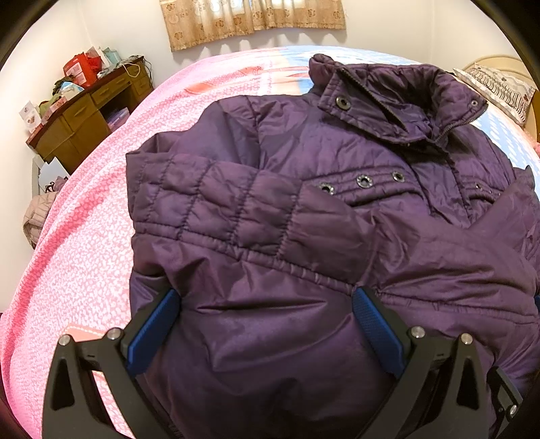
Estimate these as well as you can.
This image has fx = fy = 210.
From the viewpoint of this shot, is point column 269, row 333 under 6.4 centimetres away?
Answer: No
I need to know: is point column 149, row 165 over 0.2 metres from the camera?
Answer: No
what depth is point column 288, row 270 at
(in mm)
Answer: Approximately 106 millimetres
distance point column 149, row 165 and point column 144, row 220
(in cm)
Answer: Approximately 3.6 centimetres
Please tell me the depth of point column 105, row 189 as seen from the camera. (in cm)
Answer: Approximately 19.0 centimetres
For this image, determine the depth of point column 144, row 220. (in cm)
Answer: Approximately 10.8 centimetres
